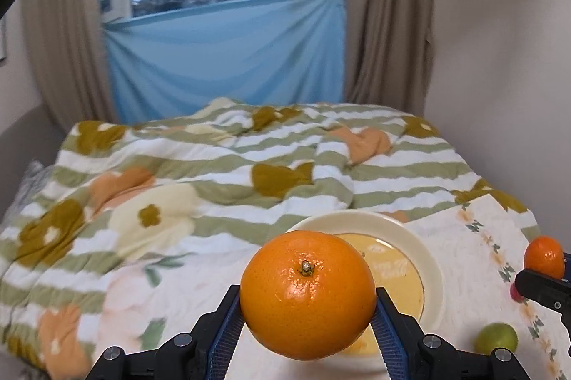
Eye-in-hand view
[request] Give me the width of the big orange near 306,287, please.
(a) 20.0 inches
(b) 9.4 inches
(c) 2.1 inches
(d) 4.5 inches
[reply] c
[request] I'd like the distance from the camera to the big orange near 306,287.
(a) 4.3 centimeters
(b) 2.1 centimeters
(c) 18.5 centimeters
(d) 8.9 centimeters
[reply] d
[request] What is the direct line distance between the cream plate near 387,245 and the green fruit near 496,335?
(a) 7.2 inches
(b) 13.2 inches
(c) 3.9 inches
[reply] a
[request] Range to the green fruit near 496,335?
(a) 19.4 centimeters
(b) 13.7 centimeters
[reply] a
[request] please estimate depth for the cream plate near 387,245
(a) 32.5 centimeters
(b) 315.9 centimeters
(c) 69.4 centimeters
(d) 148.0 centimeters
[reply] a
